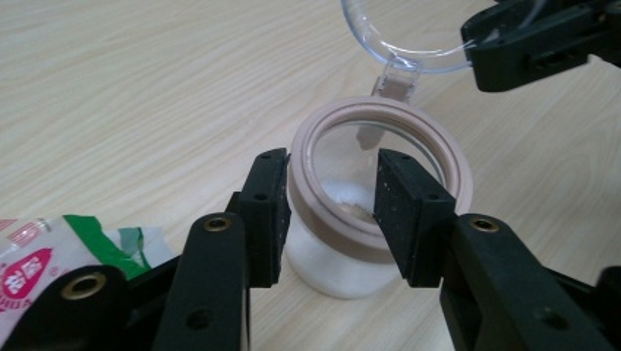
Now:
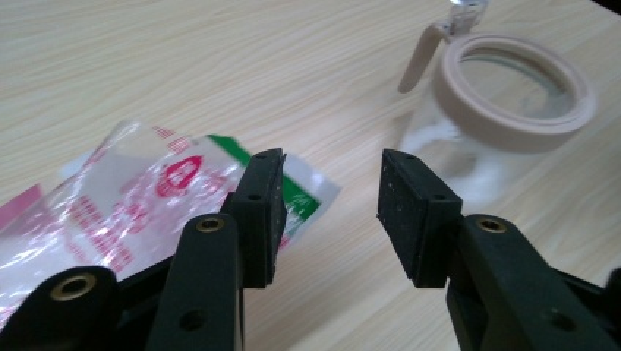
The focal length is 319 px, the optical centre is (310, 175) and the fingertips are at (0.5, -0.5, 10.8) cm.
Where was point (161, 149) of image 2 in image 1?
[1, 244]
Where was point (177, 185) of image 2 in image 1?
[16, 293]
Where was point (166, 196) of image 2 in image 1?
[2, 310]
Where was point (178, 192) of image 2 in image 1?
[16, 303]
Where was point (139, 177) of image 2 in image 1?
out of view
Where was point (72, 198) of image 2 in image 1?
out of view
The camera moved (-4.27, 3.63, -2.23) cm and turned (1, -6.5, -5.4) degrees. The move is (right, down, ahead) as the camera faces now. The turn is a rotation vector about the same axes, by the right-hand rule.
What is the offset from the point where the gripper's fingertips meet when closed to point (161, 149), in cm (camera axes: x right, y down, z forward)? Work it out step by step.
Same point in image 1: (1, 244)
Lens distortion: small
Corrected for the turn = (1, 244) rotated by (-1, 6.5, 5.4) degrees = (59, 218)
Shift in x = 59 - 161 = -102 px
Pixels from centre = 59 - 310 = -251 px
Depth = (focal length · move right - pixels from centre · move ahead) / shift = (319 · (-4.27) - (-251) · (-2.23)) / (-102) = (-1362.13 - 559.73) / (-102) = -1921.86 / (-102) = 18.8 cm
Right of the camera = (x - centre x) · depth / focal length = (161 - 310) · 18.8 / 319 = -8.8 cm
Down from the camera = (y - centre y) · depth / focal length = (149 - 175) · 18.8 / 319 = -1.5 cm
From the fingertips = (right, down, depth) - fingertips = (-8.8, -1.5, 18.8) - (0.5, -0.5, 10.8) = (-9.3, -1.0, 8.0) cm
Would closing now pinch that exact spot? no
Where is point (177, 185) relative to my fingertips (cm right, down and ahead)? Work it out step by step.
Same point in image 1: (16, 293)
Lens distortion: small
Corrected for the turn = (16, 293) rotated by (-1, 6.5, 5.4) degrees = (67, 264)
Shift in x = 67 - 177 = -110 px
Pixels from centre = 67 - 310 = -243 px
Depth = (focal length · move right - pixels from centre · move ahead) / shift = (319 · (-4.27) - (-243) · (-2.23)) / (-110) = (-1362.13 - 541.89) / (-110) = -1904.02 / (-110) = 17.3 cm
Right of the camera = (x - centre x) · depth / focal length = (177 - 310) · 17.3 / 319 = -7.2 cm
Down from the camera = (y - centre y) · depth / focal length = (185 - 175) · 17.3 / 319 = 0.5 cm
From the fingertips = (right, down, depth) - fingertips = (-7.2, 0.5, 17.3) - (0.5, -0.5, 10.8) = (-7.7, 1.0, 6.5) cm
Would closing now pinch that exact spot? no
